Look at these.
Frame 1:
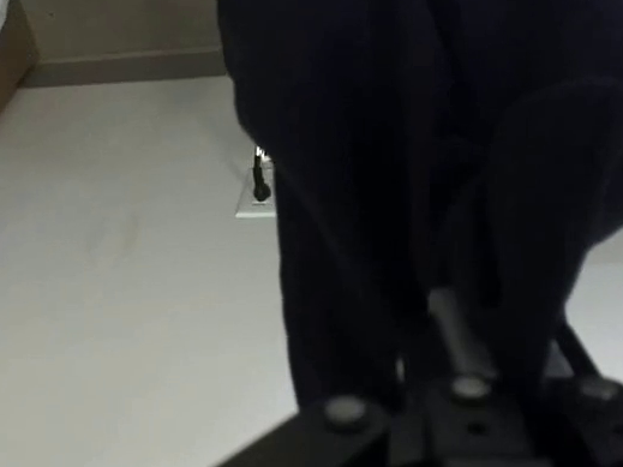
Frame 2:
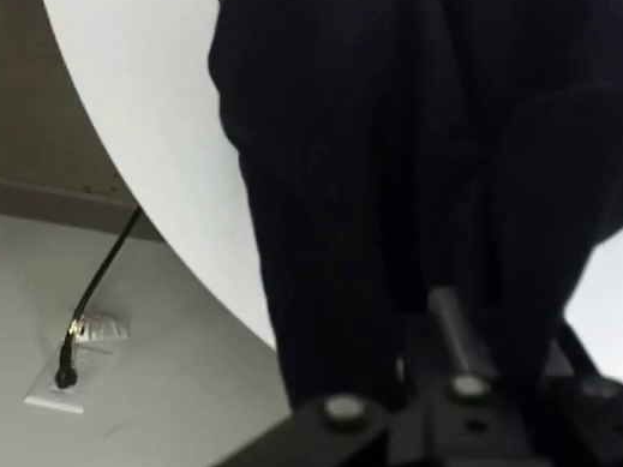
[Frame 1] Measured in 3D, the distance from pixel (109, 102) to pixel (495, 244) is 5.1ft.
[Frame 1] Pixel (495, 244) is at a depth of 0.5ft.
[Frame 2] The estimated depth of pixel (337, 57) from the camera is 0.6ft.
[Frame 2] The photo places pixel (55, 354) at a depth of 3.6ft.
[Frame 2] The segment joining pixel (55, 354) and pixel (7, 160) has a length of 1.6ft.
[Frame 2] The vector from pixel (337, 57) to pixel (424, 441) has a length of 0.3ft.
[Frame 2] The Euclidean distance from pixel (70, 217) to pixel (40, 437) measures 1.6ft.
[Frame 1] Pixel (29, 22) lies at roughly 5.7ft from the camera.
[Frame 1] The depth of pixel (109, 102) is 5.4ft.
